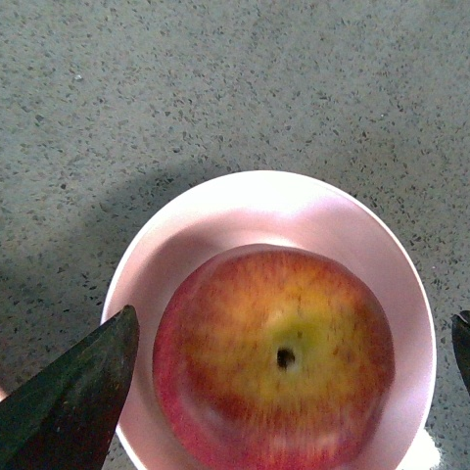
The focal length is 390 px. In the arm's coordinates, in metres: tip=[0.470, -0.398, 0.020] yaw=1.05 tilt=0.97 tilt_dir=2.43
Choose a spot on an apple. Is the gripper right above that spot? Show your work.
Apple: pixel (276, 383)
Where the gripper would land: (290, 322)
Error right in the image ≈ -0.003 m
Error up in the image ≈ -0.015 m
Image right, in the arm's axes = (cos(yaw), sin(yaw)) = (cos(1.05), sin(1.05)) = (0.498, 0.867)
Image up, in the arm's axes = (-sin(yaw), cos(yaw)) = (-0.867, 0.498)
Move = error right × image right + error up × image up = -0.003 × (0.498, 0.867) + (-0.015) × (-0.867, 0.498) = (0.012, -0.010) m
New position = tip + move = (0.470, -0.398) + (0.012, -0.010) = (0.482, -0.408) m
Distance to move = √(0.012² + (-0.010)²) = 0.016 m
Lined up (within 0.02 m)? 0.016 < 0.02, so yes
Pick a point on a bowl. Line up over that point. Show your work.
Bowl: pixel (266, 191)
Where the gripper would land: (290, 322)
Error right in the image ≈ 0.001 m
Error up in the image ≈ 0.053 m
Image right, in the arm's axes = (cos(yaw), sin(yaw)) = (cos(1.05), sin(1.05)) = (0.498, 0.867)
Image up, in the arm's axes = (-sin(yaw), cos(yaw)) = (-0.867, 0.498)
Move = error right × image right + error up × image up = 0.001 × (0.498, 0.867) + 0.053 × (-0.867, 0.498) = (-0.045, 0.027) m
New position = tip + move = (0.470, -0.398) + (-0.045, 0.027) = (0.425, -0.371) m
Distance to move = √((-0.045)² + 0.027²) = 0.052 m
Lined up before moving (within 0.02 m)? 0.052 ≥ 0.02, so no
